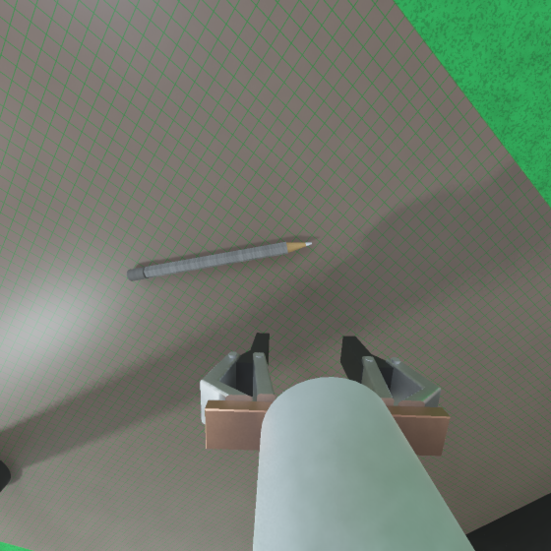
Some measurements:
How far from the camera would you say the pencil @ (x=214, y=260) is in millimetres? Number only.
182
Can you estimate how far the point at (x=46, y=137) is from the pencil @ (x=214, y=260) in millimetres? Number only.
136
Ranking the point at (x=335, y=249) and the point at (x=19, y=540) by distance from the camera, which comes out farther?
point at (x=19, y=540)
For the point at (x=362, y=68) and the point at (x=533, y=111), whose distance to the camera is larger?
point at (x=533, y=111)
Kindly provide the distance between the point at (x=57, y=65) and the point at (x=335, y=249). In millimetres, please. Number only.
217
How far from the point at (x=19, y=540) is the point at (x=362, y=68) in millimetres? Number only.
714
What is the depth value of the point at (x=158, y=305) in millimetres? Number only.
206
